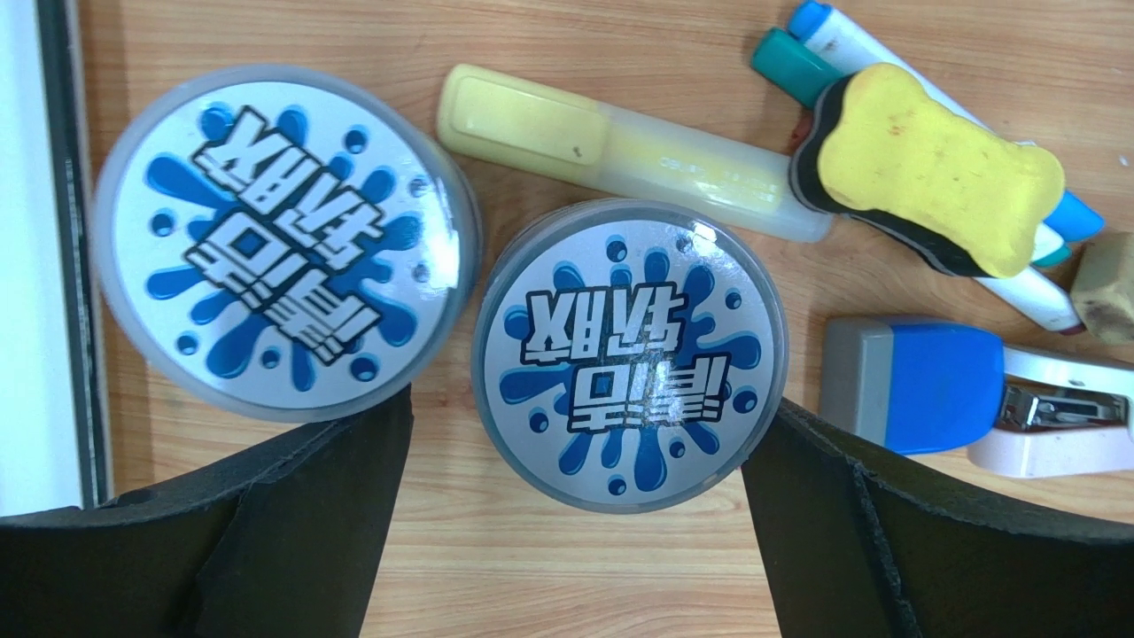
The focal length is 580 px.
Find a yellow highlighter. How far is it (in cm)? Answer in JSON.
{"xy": [626, 152], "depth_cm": 15.9}
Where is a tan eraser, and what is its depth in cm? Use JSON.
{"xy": [1104, 285], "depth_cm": 17.5}
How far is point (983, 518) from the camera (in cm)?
6.6
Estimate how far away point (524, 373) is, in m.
0.106
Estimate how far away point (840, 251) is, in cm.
18.8
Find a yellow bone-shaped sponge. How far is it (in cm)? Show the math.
Pixel: (932, 166)
Opposite edges: (814, 119), (1039, 227)
Size in pixels = √((1039 - 814)² + (227 - 119)²) = 250 px
True size ≈ 7.2 cm
Distance from the camera = focal length · true size / size in pixels = 580 · 7.2 / 250 = 16.7 cm
